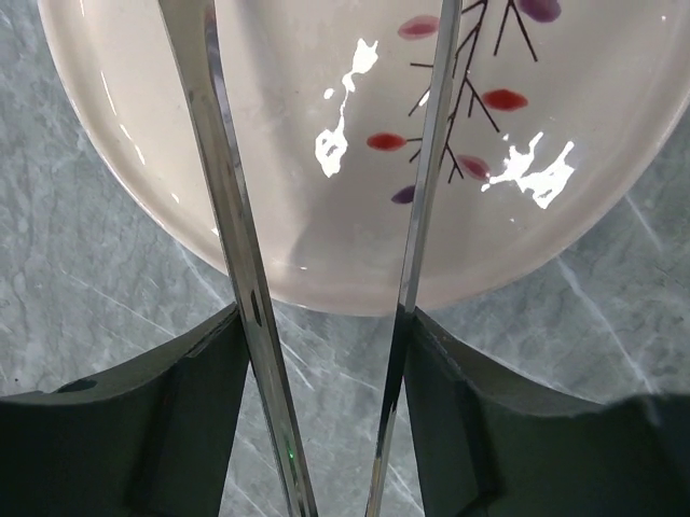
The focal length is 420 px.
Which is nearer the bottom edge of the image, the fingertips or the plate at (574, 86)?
the fingertips
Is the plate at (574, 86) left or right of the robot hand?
right
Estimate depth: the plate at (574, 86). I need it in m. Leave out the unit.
0.126
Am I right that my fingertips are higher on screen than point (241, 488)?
yes
